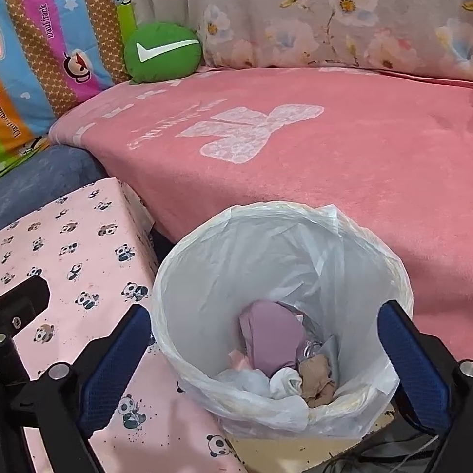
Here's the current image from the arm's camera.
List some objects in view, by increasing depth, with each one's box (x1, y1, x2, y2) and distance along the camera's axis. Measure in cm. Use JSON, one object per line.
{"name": "brown crumpled tissue", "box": [298, 354, 336, 408], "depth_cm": 33.3}
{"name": "white lined trash bin", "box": [151, 202, 413, 439], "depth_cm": 38.1}
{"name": "purple crumpled item", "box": [238, 300, 306, 378], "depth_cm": 41.8}
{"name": "green round pillow", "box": [124, 22, 202, 83], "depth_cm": 107.5}

